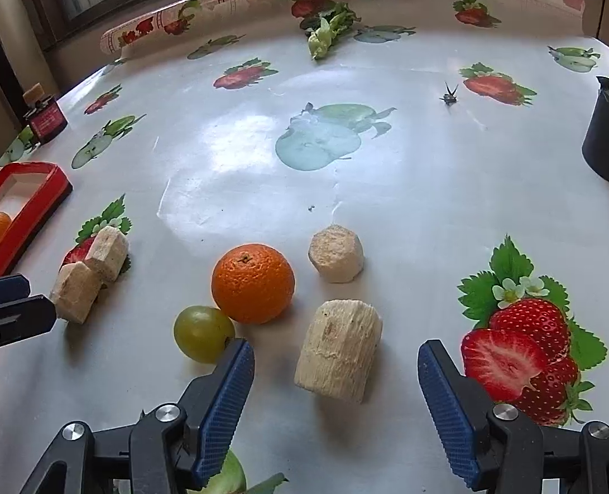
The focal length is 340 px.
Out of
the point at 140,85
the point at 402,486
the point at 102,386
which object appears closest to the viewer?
the point at 402,486

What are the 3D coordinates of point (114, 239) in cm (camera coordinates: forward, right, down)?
(18.6, -11.5, -0.5)

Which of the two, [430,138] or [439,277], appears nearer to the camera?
[439,277]

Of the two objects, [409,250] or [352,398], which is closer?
[352,398]

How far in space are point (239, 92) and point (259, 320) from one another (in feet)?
0.860

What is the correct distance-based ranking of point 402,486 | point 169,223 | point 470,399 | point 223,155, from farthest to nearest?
point 223,155 → point 169,223 → point 402,486 → point 470,399

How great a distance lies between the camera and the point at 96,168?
0.955 feet

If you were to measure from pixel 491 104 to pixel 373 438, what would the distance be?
266 millimetres

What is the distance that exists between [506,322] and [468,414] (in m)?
0.078

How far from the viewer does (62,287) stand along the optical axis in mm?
159

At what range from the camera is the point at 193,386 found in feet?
0.291

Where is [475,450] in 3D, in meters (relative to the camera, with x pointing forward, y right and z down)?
(0.061, 0.038, 0.047)

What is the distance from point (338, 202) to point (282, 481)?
0.146 meters

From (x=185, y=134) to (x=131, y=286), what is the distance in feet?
0.518

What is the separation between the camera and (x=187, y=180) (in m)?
0.238

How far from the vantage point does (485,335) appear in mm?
129

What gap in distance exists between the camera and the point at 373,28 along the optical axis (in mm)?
402

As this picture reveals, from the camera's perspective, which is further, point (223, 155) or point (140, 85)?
point (140, 85)

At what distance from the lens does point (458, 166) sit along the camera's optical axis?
198mm

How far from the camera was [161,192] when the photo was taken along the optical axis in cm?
23.6

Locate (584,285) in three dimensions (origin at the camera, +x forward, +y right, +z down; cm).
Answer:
(13.1, 14.1, 1.9)

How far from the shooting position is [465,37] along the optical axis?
0.354 metres

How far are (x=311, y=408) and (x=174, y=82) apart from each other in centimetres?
42.0
